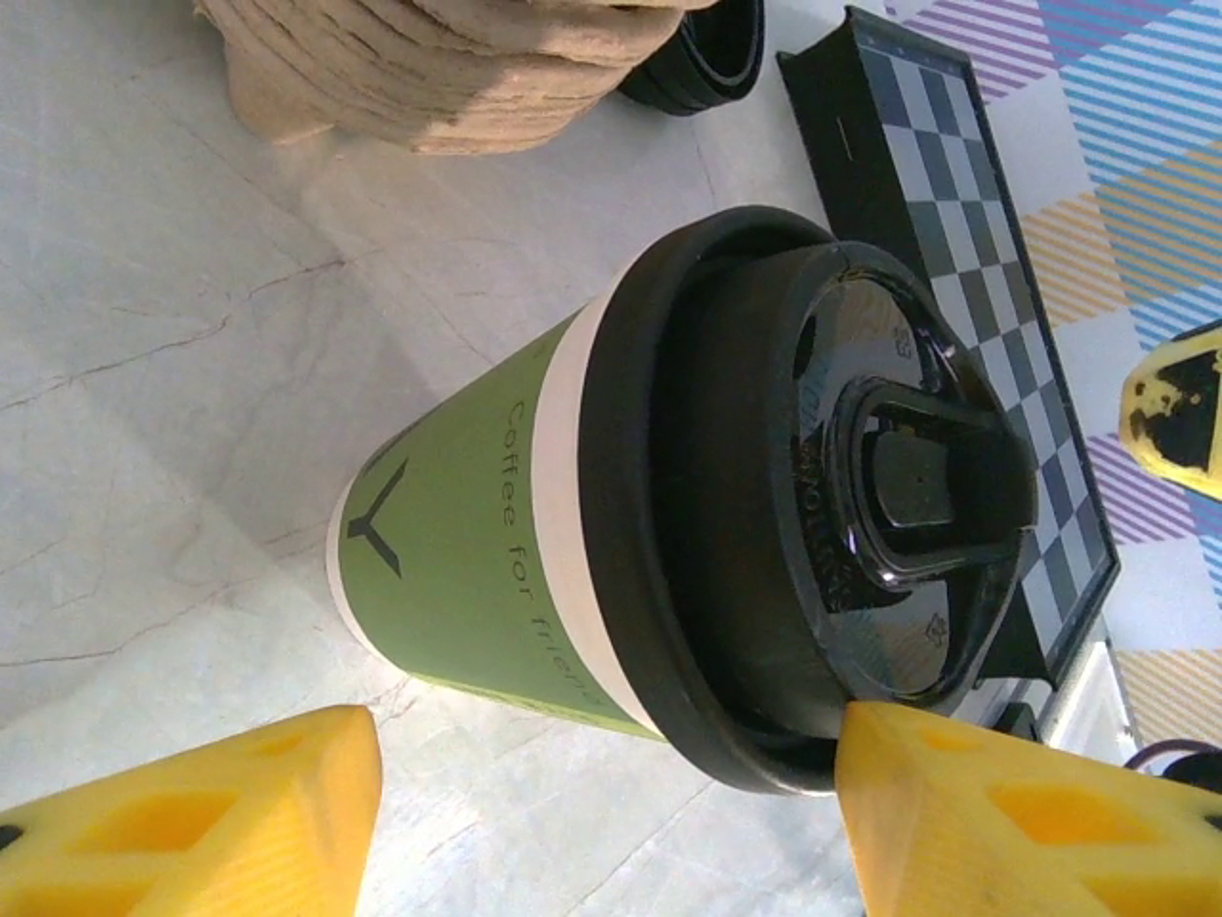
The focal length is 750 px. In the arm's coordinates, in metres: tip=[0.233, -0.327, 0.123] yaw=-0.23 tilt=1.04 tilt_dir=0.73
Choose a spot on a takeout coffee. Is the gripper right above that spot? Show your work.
Takeout coffee: at (470, 554)
Going straight down, the gripper lands at: (273, 732)
Error right in the picture ≈ -0.003 m
Error up in the picture ≈ 0.028 m
Picture right, in the arm's axes = (cos(yaw), sin(yaw)) = (cos(-0.23), sin(-0.23)) = (0.974, -0.228)
Picture up, in the arm's axes = (-sin(yaw), cos(yaw)) = (0.228, 0.974)
Move = error right × picture right + error up × picture up = -0.003 × (0.974, -0.228) + 0.028 × (0.228, 0.974) = (0.003, 0.028) m
Target = tip + move = (0.233, -0.327) + (0.003, 0.028) = (0.236, -0.299) m
Length of the move = √(0.003² + 0.028²) = 0.028 m
Lined up (within 0.02 m)? 0.028 ≥ 0.02, so no
